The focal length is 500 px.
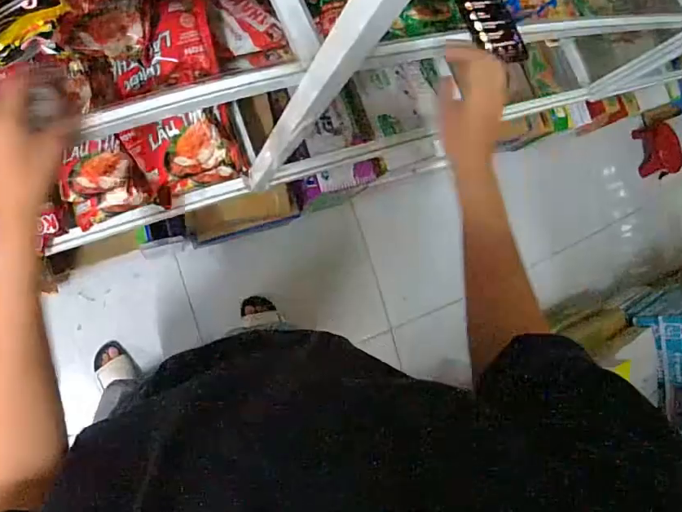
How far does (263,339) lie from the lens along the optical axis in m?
0.400

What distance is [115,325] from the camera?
1121 mm

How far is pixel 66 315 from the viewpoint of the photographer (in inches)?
42.02

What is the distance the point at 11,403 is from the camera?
0.283 meters

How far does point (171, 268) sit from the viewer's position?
1160mm

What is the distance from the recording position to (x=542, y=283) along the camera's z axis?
4.714 ft

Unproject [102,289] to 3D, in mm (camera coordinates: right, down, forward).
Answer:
(-573, 86, 1114)

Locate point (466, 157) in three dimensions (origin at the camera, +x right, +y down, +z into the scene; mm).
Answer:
(114, -84, 430)

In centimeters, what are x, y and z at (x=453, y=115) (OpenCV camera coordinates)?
(10.4, -12.0, 42.7)

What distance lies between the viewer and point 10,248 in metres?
0.299

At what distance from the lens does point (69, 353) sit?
1.092m

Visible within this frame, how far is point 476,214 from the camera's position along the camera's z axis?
435 millimetres

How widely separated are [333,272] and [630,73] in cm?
93.3
